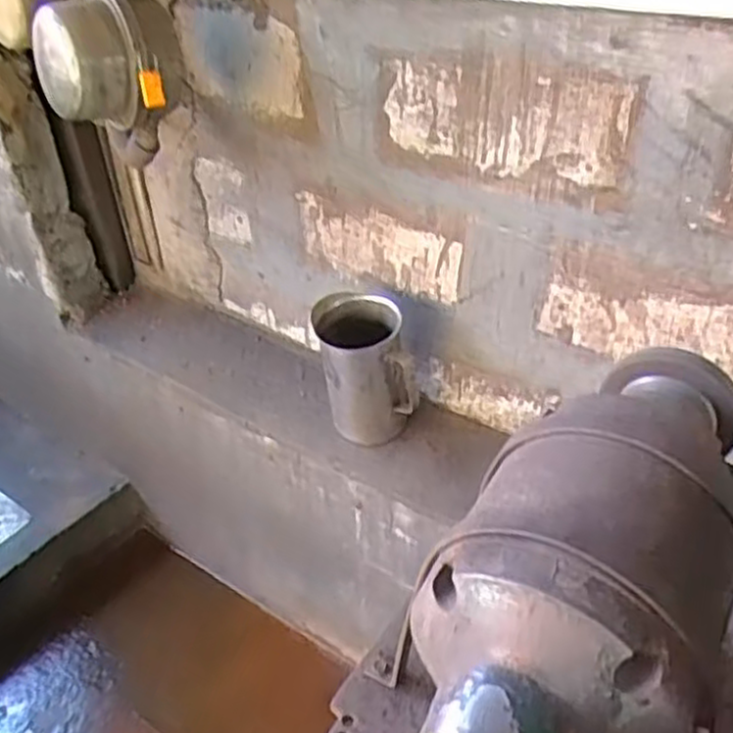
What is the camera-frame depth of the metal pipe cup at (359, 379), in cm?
115.1
